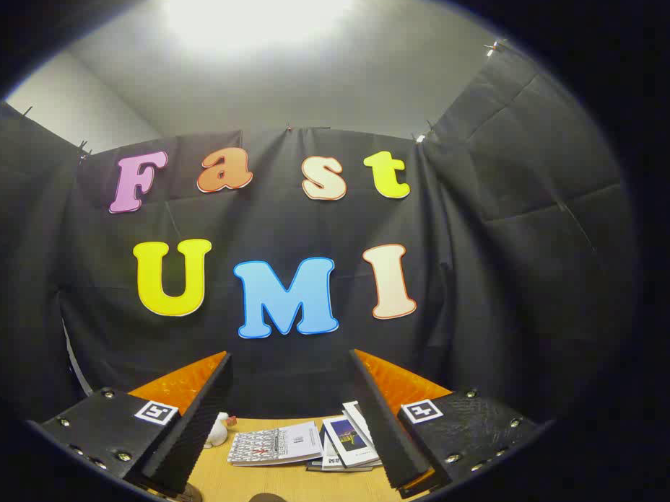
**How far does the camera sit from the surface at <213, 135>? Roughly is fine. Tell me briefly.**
It's roughly 33 inches from the lens.

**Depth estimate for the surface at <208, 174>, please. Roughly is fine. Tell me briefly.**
31 inches or so.

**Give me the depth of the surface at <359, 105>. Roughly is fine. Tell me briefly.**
Looks like 68 inches.

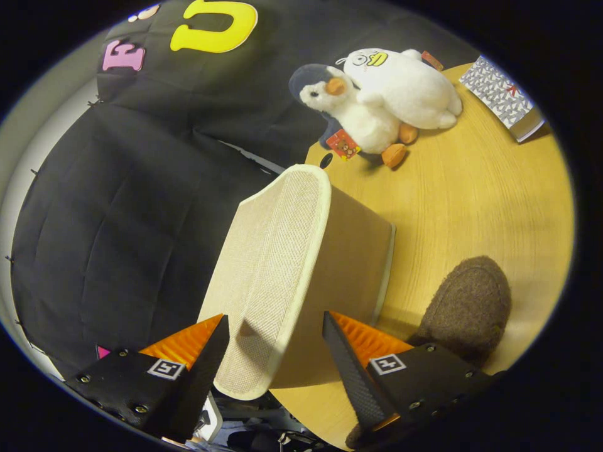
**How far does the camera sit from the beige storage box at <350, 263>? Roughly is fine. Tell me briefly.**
It's roughly 7 inches from the lens.

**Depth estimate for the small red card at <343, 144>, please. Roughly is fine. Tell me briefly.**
12 inches or so.

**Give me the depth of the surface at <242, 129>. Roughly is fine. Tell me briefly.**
Looks like 29 inches.

